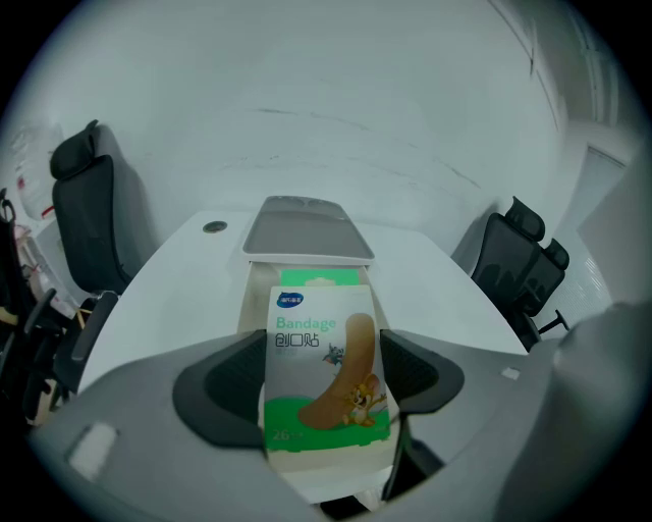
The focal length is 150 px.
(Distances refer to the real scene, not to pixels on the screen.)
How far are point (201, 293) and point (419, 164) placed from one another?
28.40 inches

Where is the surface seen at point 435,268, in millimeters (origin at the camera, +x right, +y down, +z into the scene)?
(333, 31, 410)

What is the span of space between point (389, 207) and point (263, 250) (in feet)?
1.71

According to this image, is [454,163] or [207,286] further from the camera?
[454,163]

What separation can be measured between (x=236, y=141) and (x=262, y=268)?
0.40 meters

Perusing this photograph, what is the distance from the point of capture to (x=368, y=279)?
213 millimetres

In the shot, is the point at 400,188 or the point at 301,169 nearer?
the point at 301,169

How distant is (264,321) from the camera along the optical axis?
0.19 meters

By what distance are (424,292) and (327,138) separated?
1.598 ft

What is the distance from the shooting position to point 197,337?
15.8 centimetres

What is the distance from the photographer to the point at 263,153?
1.224 feet

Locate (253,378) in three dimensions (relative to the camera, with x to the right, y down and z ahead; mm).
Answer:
(-38, 62, 63)

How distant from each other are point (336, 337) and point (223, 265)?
0.28 meters

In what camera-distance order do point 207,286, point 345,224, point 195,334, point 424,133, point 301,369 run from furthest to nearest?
point 424,133, point 345,224, point 207,286, point 195,334, point 301,369

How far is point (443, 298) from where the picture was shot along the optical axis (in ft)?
1.03

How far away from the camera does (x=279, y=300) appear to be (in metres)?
0.10

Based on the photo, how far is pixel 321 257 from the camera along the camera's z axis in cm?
20.7

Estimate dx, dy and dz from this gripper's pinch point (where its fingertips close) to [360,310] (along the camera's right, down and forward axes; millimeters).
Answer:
(14, -20, -15)

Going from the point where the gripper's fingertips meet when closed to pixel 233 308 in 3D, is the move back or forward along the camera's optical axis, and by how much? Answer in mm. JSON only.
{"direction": "forward", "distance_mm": 97}

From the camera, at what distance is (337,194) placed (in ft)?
1.61

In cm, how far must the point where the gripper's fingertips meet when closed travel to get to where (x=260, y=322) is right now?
13.0

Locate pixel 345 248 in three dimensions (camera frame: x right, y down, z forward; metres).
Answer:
(0.030, -0.016, 0.235)

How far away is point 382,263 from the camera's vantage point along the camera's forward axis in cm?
37.9

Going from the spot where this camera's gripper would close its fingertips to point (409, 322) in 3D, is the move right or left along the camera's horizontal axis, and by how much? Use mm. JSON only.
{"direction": "right", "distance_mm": 144}

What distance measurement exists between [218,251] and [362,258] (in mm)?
297

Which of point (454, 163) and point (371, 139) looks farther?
point (454, 163)

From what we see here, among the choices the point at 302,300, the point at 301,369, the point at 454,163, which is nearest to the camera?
the point at 301,369
